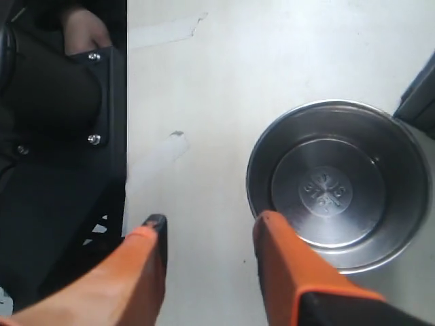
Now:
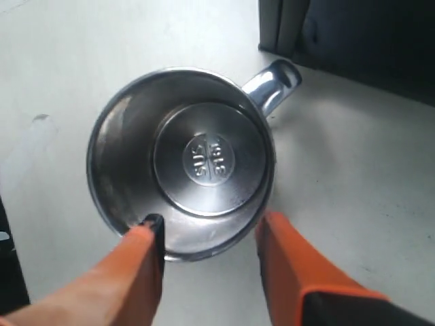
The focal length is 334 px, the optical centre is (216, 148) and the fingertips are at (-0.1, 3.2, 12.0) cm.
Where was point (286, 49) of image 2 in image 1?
[425, 125]
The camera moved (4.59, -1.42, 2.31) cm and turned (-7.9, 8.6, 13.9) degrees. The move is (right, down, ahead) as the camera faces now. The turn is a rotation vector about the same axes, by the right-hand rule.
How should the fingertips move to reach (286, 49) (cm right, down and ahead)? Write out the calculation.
In image 1: (425, 125)
Lens distortion: small
Without the rotation = (425, 125) rotated by (7.9, -8.6, -13.9) degrees = (350, 40)
Shift in x = 350 - 286 = 64 px
Pixels from centre = 350 - 216 = 134 px
Depth = (focal length * move right - pixels from centre * move ahead) / shift = (334 * 4.59 - 134 * 2.31) / 64 = (1533.06 - 309.54) / 64 = 1223.52 / 64 = 19.1 cm
Right of the camera = (x - centre x) * depth / focal length = (286 - 216) * 19.1 / 334 = 4.0 cm
Down from the camera = (y - centre y) * depth / focal length = (49 - 148) * 19.1 / 334 = -5.7 cm
Offset = (right, down, depth) - fingertips = (4.0, -5.7, 19.1) - (-0.1, 3.2, 12.0) = (4.1, -8.9, 7.1) cm
Between the fingers? no
